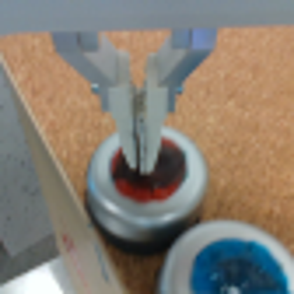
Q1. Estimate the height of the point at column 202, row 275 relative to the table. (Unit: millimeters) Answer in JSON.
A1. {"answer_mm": 44}

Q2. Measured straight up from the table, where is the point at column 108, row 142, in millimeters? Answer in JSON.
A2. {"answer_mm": 40}

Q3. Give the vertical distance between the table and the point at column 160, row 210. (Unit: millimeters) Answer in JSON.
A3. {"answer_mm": 38}

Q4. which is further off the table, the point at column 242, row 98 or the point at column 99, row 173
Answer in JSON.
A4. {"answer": "point at column 99, row 173"}

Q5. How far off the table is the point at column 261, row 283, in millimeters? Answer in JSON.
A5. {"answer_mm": 46}

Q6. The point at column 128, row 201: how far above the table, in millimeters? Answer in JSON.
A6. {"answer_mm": 39}

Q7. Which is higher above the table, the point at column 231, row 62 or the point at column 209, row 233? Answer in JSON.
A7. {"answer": "point at column 209, row 233"}

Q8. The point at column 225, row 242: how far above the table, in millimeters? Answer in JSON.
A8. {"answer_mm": 44}

